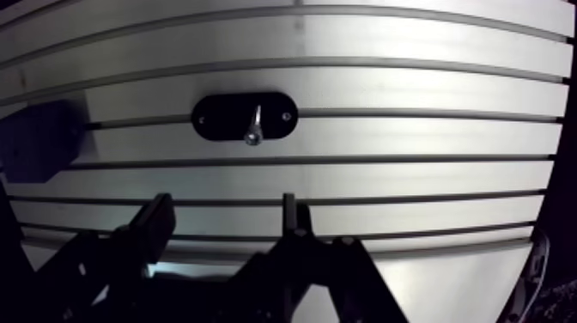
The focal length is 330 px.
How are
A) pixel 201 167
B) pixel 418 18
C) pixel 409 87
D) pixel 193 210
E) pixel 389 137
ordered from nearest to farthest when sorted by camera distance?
pixel 418 18
pixel 409 87
pixel 389 137
pixel 201 167
pixel 193 210

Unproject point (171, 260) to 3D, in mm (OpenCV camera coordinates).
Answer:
(-147, 116, 396)

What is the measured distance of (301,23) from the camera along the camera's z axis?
0.920ft

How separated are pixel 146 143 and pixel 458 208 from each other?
0.370 meters

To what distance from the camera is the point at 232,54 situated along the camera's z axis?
29.5cm

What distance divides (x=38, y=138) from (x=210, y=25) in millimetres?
217

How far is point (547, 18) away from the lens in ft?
0.818

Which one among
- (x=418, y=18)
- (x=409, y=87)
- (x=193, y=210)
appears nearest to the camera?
(x=418, y=18)

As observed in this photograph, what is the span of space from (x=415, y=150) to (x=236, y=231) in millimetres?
221

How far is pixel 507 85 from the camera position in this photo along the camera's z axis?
0.288m

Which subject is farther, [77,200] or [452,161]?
[77,200]

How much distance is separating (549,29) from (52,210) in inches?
26.90

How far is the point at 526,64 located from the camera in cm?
27.5

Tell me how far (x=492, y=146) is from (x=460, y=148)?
0.043m

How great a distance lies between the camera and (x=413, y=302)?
1.340ft

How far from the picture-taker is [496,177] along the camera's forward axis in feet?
1.098

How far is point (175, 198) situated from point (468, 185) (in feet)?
1.120

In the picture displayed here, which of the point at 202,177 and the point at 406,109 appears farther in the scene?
the point at 202,177

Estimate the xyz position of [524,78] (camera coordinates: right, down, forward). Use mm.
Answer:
(266, -102, 284)

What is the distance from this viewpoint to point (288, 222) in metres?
0.142

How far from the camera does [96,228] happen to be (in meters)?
0.395

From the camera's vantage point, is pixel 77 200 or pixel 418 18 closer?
pixel 418 18

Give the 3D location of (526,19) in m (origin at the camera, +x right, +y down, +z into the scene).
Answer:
(0.259, -0.162, 0.254)
